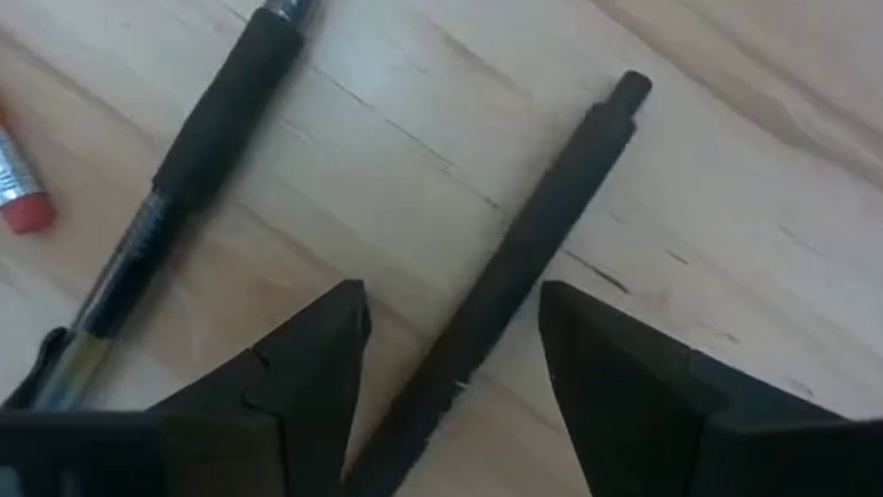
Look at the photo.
Q1. After a vertical flip of this frame, where would the black grip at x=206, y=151 appear: left or right?
A1. left

Q2. Which way must the camera pan, right or left, for the black grip to arrive at the middle of the frame?
A2. left

